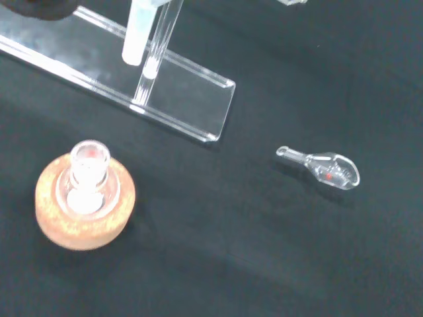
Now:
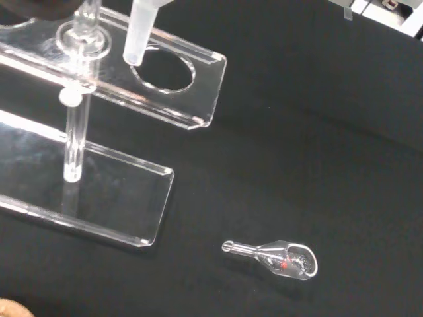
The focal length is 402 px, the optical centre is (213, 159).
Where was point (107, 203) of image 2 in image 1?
[178, 101]
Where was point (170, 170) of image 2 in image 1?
[232, 83]
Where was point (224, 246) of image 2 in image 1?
[279, 150]
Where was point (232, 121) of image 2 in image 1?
[285, 52]
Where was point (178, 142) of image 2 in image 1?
[237, 62]
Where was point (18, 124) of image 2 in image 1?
[102, 23]
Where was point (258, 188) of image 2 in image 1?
[307, 111]
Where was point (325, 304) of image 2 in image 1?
[363, 212]
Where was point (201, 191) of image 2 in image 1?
[257, 105]
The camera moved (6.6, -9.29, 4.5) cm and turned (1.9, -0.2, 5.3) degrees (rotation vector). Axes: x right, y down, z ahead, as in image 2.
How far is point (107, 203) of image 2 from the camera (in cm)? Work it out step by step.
Same point in image 1: (178, 101)
Lens distortion: small
With the camera's turn undone = (178, 101) rotated by (-1.9, 0.2, -5.3) degrees = (175, 118)
Disparity in y = 118 − 203 = -85 px
Pixels from centre = 118 − 159 = -41 px
Depth = (focal length × move down − pixels from centre × move ahead) / disparity = (402 × (-9.29) − (-41) × 4.5) / (-85) = (-3734.58 − (-184.5)) / (-85) = -3550.08 / (-85) = 41.8 cm
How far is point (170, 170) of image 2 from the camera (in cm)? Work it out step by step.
Same point in image 1: (232, 83)
Lens distortion: small
With the camera's turn undone = (232, 83) rotated by (-1.9, 0.2, -5.3) degrees = (227, 95)
Disparity in y = 95 − 170 = -75 px
Pixels from centre = 95 − 159 = -64 px
Depth = (focal length × move down − pixels from centre × move ahead) / disparity = (402 × (-9.29) − (-64) × 4.5) / (-75) = (-3734.58 − (-288)) / (-75) = -3446.58 / (-75) = 46.0 cm
